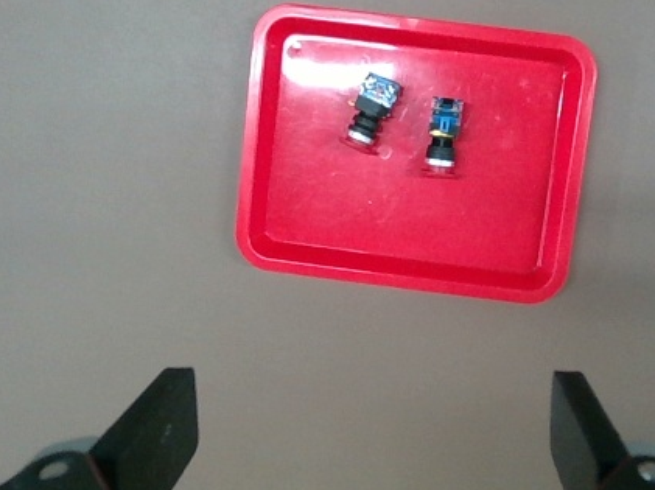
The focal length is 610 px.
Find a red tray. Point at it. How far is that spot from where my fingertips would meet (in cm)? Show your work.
Where the fingertips would meet: pixel (374, 407), depth ≈ 16.4 cm
Red tray: pixel (330, 210), depth ≈ 62.5 cm
Forward = object depth − fingertip depth = 62.5 − 16.4 = 46.1 cm
Right of the fingertips ≈ -7.4 cm
Down from the fingertips ≈ -3.0 cm
Total distance = √(forward² + right² + down²) = √(46.1² + (-7.4)² + (-3.0)²) = 46.8 cm
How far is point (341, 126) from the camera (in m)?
0.616
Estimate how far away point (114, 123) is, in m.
0.624
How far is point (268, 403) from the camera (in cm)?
65.0
